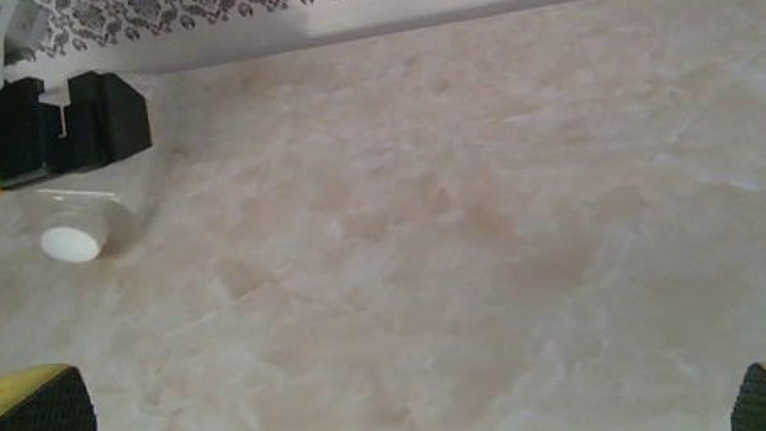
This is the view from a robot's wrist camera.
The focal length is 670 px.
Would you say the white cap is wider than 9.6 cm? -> no
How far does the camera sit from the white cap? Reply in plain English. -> I'd say 44.2 cm.
